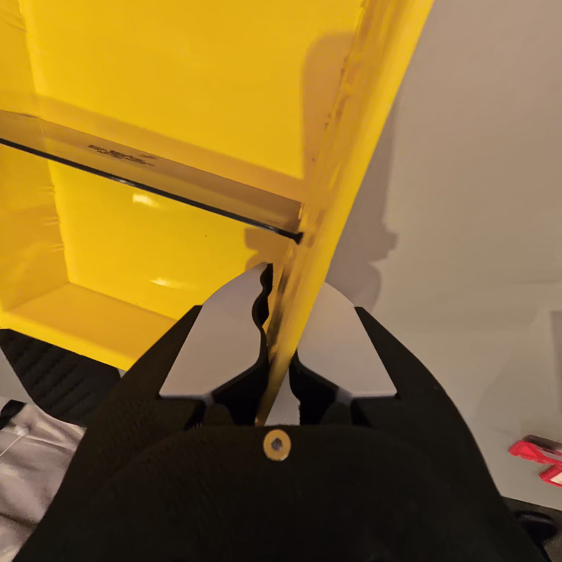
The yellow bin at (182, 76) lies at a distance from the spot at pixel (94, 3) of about five centimetres.
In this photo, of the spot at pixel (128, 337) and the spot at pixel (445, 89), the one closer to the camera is the spot at pixel (445, 89).
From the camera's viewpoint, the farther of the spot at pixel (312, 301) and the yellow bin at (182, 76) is the yellow bin at (182, 76).
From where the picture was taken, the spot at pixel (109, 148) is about fourteen centimetres away.
